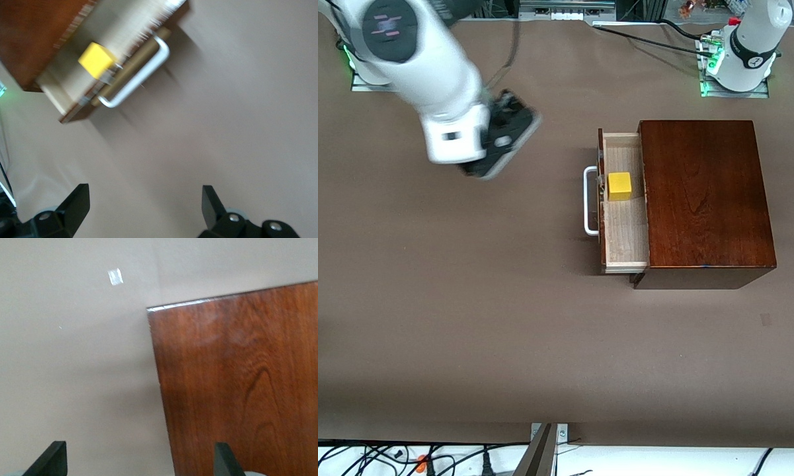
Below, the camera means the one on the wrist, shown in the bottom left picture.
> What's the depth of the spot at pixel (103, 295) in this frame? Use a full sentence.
In this image, the depth of the spot at pixel (103, 295) is roughly 546 millimetres.
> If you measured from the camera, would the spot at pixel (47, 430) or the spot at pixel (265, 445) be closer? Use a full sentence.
For the spot at pixel (47, 430) versus the spot at pixel (265, 445), closer to the camera is the spot at pixel (265, 445).
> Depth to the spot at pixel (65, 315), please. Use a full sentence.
From where the picture was taken, the spot at pixel (65, 315) is about 551 millimetres away.
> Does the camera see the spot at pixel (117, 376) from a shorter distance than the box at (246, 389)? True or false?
false
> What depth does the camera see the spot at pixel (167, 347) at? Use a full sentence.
The distance between the lens and the spot at pixel (167, 347) is 362 millimetres.
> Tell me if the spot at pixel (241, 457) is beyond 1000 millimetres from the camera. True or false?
false
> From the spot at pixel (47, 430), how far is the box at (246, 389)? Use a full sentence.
The segment joining the spot at pixel (47, 430) and the box at (246, 389) has a length of 478 millimetres.
